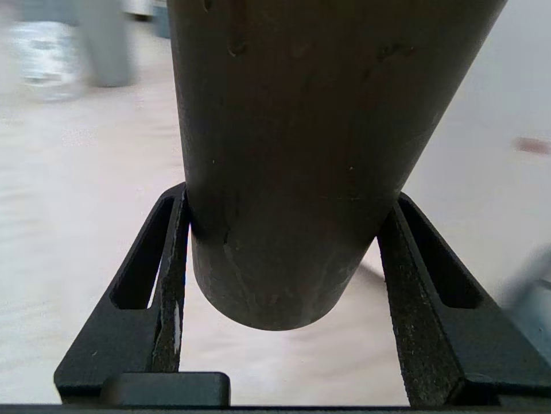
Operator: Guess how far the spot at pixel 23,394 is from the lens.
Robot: Maybe 20.5 cm.
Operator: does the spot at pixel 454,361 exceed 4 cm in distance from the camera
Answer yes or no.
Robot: yes
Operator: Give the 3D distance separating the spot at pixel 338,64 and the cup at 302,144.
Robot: Around 1.8 cm.
